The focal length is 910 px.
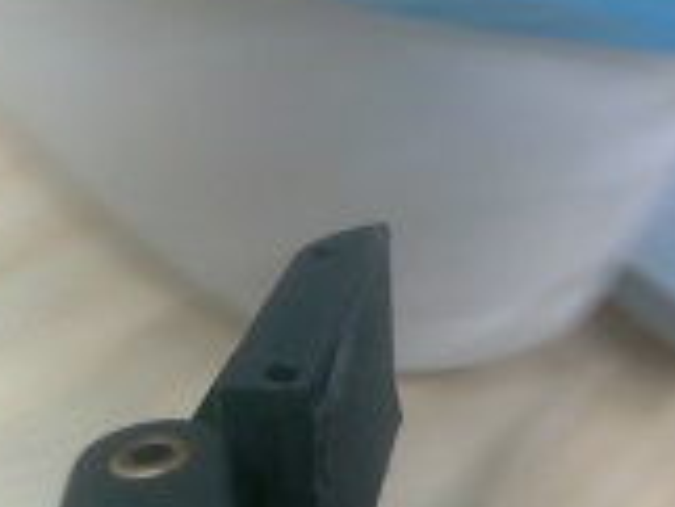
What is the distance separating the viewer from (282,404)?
0.233 feet

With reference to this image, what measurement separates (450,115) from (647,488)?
7.5 cm

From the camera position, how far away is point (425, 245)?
13.1 cm

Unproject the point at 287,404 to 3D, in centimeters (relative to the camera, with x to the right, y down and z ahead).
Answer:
(-0.3, 1.1, 7.1)

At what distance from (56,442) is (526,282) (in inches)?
3.05

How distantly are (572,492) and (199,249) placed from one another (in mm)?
75

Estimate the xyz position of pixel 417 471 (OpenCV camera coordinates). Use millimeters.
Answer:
(13, 36, 150)

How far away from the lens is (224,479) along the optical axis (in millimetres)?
65

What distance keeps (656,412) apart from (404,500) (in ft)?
0.162

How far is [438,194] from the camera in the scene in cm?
13.3

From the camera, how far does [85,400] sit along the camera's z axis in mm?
154

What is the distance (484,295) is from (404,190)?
0.080 feet

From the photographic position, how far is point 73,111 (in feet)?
0.533

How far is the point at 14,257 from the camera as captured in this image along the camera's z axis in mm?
169

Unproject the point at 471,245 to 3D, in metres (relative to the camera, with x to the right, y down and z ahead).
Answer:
(0.020, -0.001, 0.134)

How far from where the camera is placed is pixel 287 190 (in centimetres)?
13.4

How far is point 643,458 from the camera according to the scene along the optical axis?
15.3 cm

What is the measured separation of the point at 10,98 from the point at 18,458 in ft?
0.229
